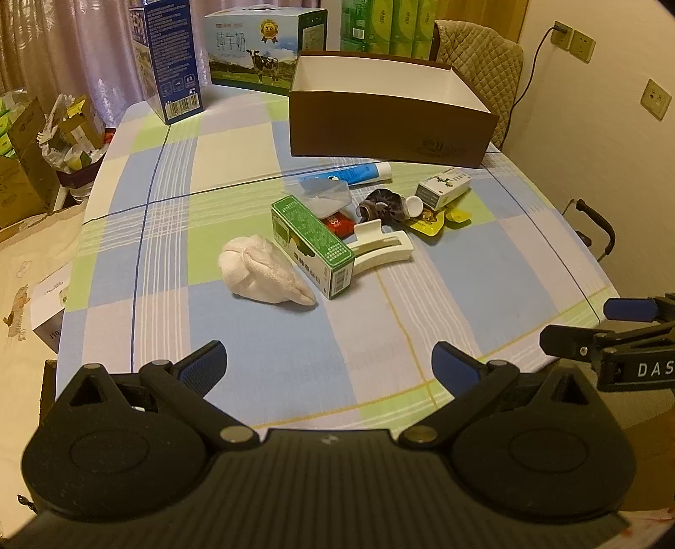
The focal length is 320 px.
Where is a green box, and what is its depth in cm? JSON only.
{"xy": [324, 258], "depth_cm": 30.5}
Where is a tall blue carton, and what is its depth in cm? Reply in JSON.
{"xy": [160, 23], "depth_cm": 38.6}
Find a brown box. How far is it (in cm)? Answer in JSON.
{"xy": [371, 105], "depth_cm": 42.3}
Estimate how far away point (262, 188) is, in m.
0.45
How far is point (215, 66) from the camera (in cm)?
64.7
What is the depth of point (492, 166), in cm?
52.4
